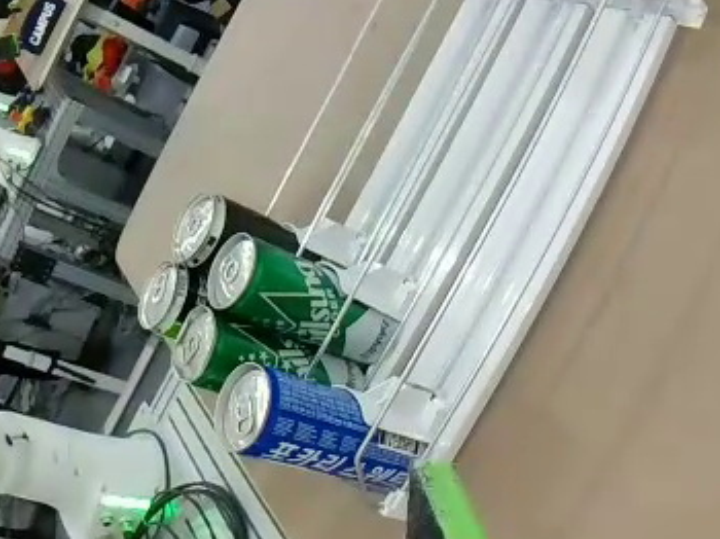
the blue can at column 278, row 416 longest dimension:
12.7 cm
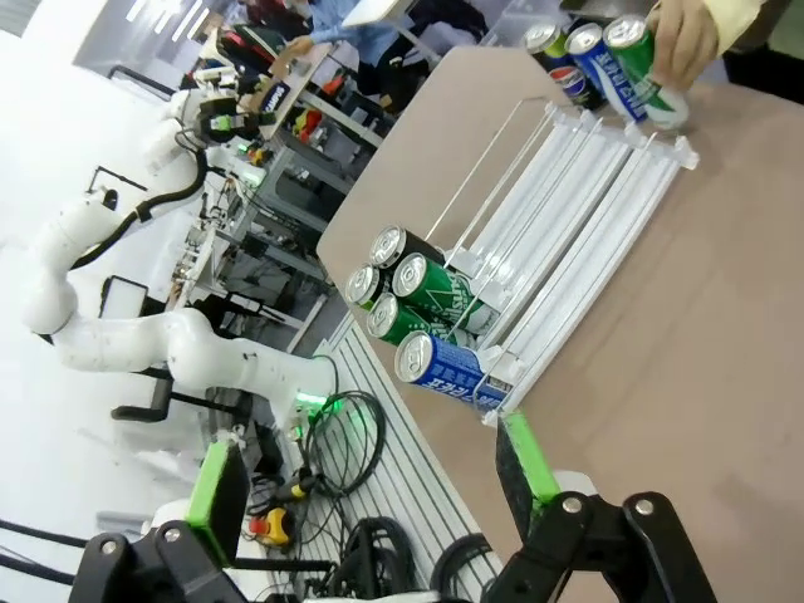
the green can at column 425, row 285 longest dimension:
13.4 cm
